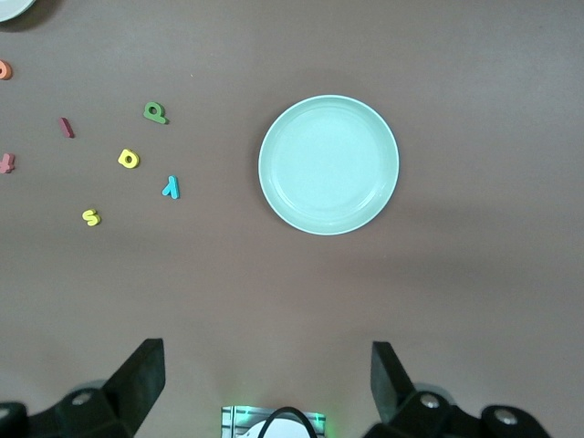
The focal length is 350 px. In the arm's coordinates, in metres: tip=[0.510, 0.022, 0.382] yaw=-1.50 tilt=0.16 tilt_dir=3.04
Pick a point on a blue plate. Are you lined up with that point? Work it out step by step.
Blue plate: at (329, 159)
Spot straight below the gripper: (291, 191)
Error right in the picture ≈ 0.056 m
Error up in the picture ≈ 0.047 m
Picture right, in the arm's axes = (cos(yaw), sin(yaw)) = (cos(-1.50), sin(-1.50)) = (0.071, -0.997)
Picture up, in the arm's axes = (-sin(yaw), cos(yaw)) = (0.997, 0.071)
Move = error right × picture right + error up × picture up = 0.056 × (0.071, -0.997) + 0.047 × (0.997, 0.071) = (0.051, -0.052) m
Goal = tip + move = (0.510, 0.022) + (0.051, -0.052) = (0.561, -0.030) m
Distance to move = √(0.051² + (-0.052)²) = 0.073 m
Lined up (within 0.02 m)? 0.073 ≥ 0.02, so no
